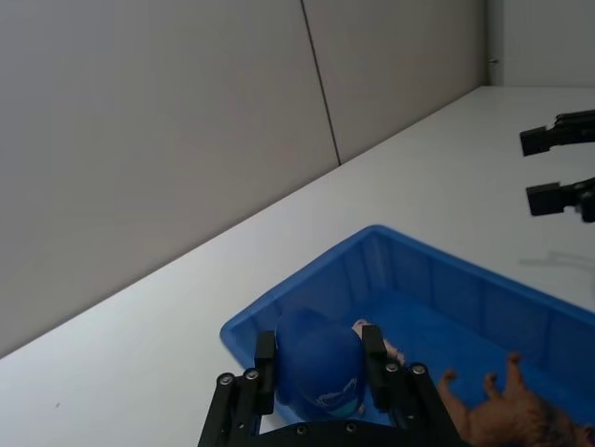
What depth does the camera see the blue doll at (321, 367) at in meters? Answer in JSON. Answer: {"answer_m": 0.154}
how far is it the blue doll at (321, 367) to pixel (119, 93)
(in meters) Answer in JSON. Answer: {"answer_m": 0.425}
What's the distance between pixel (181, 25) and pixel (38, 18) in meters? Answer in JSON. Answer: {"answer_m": 0.152}
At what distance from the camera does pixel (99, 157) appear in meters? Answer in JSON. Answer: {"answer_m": 0.453}
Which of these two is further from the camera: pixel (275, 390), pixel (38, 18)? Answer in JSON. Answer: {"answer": "pixel (38, 18)"}
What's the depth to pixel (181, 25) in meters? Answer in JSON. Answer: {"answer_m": 0.464}
